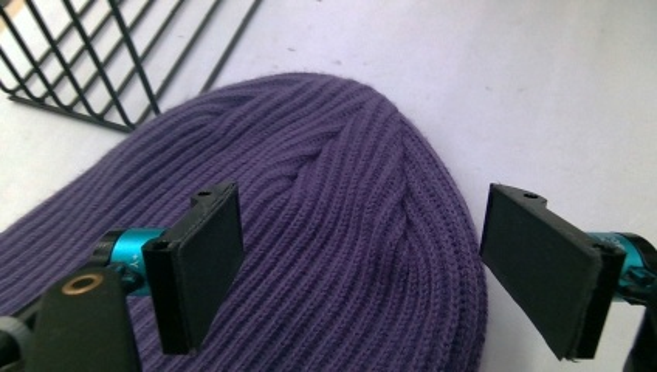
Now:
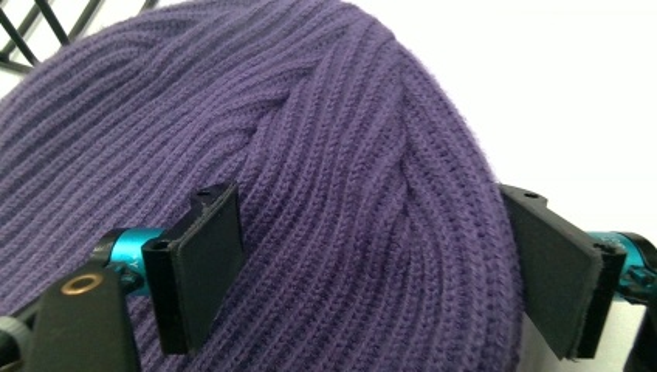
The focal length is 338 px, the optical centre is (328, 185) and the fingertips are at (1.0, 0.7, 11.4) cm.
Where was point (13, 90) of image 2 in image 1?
[120, 145]
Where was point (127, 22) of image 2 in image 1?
[203, 97]
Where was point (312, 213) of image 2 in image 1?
[337, 237]
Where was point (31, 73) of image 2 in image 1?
[135, 134]
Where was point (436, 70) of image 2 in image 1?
[429, 136]
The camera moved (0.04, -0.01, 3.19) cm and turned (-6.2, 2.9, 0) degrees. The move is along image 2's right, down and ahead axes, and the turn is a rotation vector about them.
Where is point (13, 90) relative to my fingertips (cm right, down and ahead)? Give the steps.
Match in image 1: (120, 145)
Lens distortion: small
Corrected for the turn = (120, 145) rotated by (6.2, -2.9, 0) degrees = (91, 105)
Disparity in x = 91 - 13 = 78 px
Pixels from centre = 91 - 328 = -237 px
Depth = (focal length * move right - pixels from centre * move ahead) / disparity = (338 * 0.04 - (-237) * 3.19) / 78 = (13.52 - (-756.03)) / 78 = 769.55 / 78 = 9.9 cm
Right of the camera = (x - centre x) * depth / focal length = (13 - 328) * 9.9 / 338 = -9.2 cm
Down from the camera = (y - centre y) * depth / focal length = (90 - 185) * 9.9 / 338 = -2.8 cm
From the fingertips = (right, down, depth) - fingertips = (-9.2, -2.8, 9.9) - (1.0, 0.7, 11.4) = (-10.2, -3.5, -1.5) cm
Between the fingers? no
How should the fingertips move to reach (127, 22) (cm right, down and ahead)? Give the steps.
Match in image 1: (203, 97)
Lens distortion: small
Corrected for the turn = (203, 97) rotated by (6.2, -2.9, 0) degrees = (178, 54)
Disparity in x = 178 - 127 = 51 px
Pixels from centre = 178 - 328 = -150 px
Depth = (focal length * move right - pixels from centre * move ahead) / disparity = (338 * 0.04 - (-150) * 3.19) / 51 = (13.52 - (-478.5)) / 51 = 492.02 / 51 = 9.6 cm
Right of the camera = (x - centre x) * depth / focal length = (127 - 328) * 9.6 / 338 = -5.7 cm
Down from the camera = (y - centre y) * depth / focal length = (22 - 185) * 9.6 / 338 = -4.6 cm
From the fingertips = (right, down, depth) - fingertips = (-5.7, -4.6, 9.6) - (1.0, 0.7, 11.4) = (-6.7, -5.3, -1.8) cm
Between the fingers? no
